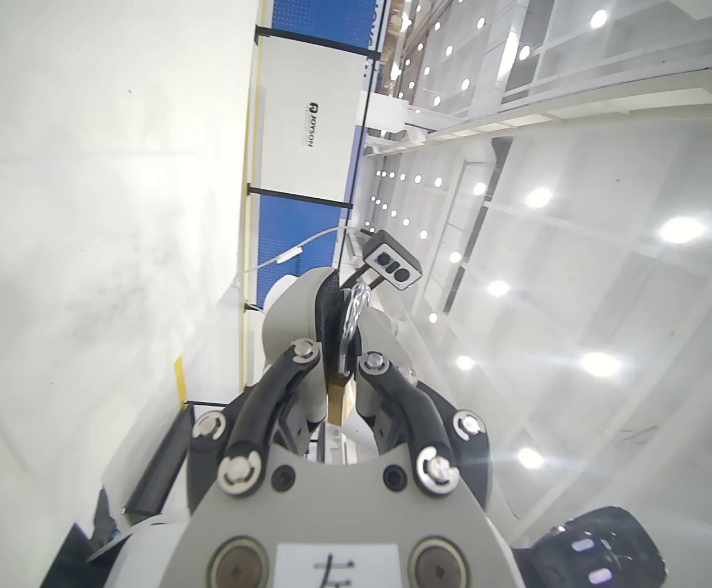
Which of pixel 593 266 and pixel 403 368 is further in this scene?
pixel 593 266

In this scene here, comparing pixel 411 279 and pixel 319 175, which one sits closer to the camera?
pixel 411 279

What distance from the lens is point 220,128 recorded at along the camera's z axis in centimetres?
39.5

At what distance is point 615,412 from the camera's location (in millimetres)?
3590

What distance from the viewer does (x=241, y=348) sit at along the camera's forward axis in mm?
3617

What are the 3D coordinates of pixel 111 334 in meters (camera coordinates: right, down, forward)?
(-0.212, 0.037, 0.230)

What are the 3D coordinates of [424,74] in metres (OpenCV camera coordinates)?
(2.127, -5.950, 6.962)

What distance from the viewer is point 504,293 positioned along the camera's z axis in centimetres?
514.9

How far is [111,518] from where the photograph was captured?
2.307 feet

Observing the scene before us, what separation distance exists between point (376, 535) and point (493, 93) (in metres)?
7.107

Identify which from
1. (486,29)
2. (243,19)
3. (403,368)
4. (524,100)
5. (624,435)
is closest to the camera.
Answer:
(403,368)

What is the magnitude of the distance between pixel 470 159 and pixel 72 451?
24.402 ft

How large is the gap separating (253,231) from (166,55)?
3.000m

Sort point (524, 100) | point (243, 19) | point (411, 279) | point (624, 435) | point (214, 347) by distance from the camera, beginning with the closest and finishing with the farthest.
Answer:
1. point (411, 279)
2. point (243, 19)
3. point (214, 347)
4. point (624, 435)
5. point (524, 100)

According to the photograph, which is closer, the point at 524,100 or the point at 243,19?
the point at 243,19

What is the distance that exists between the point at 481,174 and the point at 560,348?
3979 millimetres

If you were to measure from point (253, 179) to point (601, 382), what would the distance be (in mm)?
5546

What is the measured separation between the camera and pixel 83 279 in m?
0.189

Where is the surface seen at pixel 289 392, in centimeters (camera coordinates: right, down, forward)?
(-1.8, 3.1, 8.3)

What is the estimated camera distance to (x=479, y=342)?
5542mm

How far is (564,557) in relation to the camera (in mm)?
416

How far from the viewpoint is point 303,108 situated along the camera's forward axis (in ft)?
8.129

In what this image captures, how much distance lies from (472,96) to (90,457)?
792.2cm
